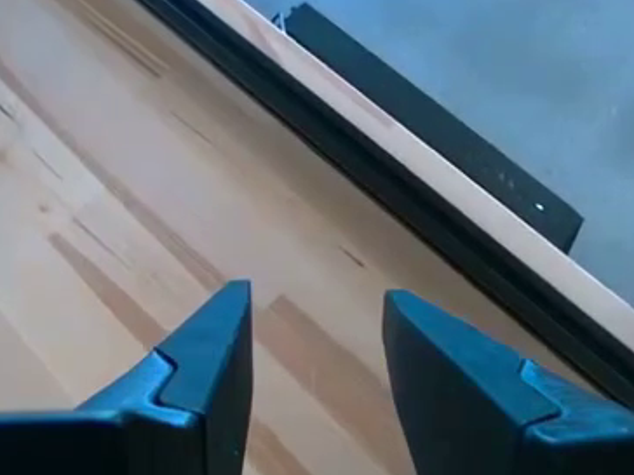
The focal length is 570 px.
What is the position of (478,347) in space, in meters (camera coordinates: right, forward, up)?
(0.023, 0.083, -0.015)

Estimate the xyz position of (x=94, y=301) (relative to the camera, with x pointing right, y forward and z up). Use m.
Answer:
(-0.120, 0.299, -0.035)

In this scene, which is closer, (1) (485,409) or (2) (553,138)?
(1) (485,409)

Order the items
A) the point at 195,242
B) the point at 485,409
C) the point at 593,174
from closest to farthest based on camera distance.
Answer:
1. the point at 485,409
2. the point at 195,242
3. the point at 593,174

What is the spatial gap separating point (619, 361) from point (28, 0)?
1.311 feet

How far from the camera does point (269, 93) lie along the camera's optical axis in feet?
1.053

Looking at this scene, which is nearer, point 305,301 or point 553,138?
point 305,301

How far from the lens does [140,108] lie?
32.9 cm

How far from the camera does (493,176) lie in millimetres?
674

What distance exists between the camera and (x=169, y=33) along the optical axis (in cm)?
34.1

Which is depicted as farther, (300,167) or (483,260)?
(300,167)

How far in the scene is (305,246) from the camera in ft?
0.998

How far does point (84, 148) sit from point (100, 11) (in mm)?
96

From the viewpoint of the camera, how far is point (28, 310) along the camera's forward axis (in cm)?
29.9

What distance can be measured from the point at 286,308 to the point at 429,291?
0.074 metres

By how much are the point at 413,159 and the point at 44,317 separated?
0.216 metres

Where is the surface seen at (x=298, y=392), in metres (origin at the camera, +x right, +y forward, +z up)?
(-0.010, 0.285, -0.077)

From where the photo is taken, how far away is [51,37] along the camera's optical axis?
0.344 metres

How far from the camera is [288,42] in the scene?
1.084 feet

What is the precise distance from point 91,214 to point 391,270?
0.554 ft

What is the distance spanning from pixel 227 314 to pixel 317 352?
0.677 feet

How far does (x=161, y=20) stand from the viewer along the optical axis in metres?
0.344

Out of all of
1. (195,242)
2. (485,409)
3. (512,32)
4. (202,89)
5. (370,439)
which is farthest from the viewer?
(512,32)
